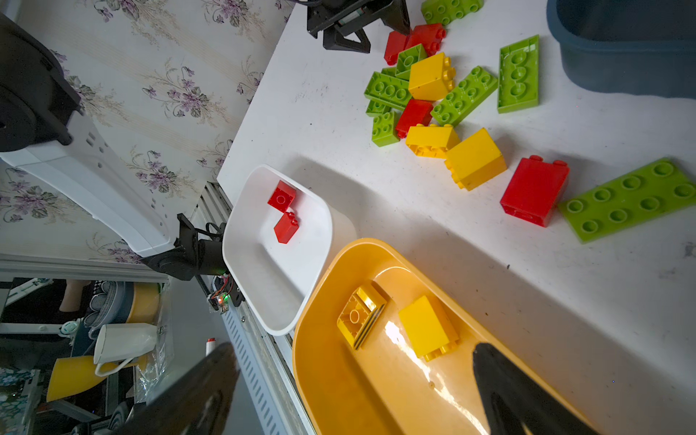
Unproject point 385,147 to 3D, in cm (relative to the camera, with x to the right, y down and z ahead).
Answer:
(4.4, -8.5, 32.6)

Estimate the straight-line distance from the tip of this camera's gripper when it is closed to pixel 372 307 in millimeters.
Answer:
170

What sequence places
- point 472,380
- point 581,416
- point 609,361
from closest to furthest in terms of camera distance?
point 581,416, point 609,361, point 472,380

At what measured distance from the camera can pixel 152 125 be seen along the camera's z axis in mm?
596

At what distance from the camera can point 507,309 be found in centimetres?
20.4

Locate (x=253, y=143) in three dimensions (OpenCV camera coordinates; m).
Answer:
(-0.235, -0.162, 0.580)

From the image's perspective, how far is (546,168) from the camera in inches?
7.18

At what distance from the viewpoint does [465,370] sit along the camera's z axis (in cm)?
21.1

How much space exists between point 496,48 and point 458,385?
0.32 metres

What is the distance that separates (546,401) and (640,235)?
18.2 cm

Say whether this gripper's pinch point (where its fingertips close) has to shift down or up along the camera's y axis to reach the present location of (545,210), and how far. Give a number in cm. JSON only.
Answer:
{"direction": "up", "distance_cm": 5.4}

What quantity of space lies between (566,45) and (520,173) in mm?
83

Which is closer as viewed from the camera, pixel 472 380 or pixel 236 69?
pixel 472 380

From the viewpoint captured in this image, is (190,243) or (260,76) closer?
(190,243)

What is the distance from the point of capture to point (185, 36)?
564 millimetres

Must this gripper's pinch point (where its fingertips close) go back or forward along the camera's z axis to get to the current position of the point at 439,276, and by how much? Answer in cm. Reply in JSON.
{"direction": "forward", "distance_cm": 15.0}

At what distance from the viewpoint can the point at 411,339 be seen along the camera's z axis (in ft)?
0.70

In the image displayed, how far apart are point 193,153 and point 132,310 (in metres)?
0.43

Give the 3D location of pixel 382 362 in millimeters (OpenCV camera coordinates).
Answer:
(32, 146, 259)

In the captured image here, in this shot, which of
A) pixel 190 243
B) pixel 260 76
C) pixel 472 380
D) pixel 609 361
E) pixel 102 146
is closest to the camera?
pixel 609 361

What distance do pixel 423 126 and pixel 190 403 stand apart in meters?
0.27

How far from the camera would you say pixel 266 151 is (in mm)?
531

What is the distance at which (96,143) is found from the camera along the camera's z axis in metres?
0.27

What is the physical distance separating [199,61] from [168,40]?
0.06m

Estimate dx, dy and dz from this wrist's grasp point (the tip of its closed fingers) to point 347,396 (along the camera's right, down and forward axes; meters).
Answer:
(-0.005, 0.126, 0.159)

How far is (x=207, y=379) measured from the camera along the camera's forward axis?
0.08 metres

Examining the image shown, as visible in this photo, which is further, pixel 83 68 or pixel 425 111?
pixel 83 68
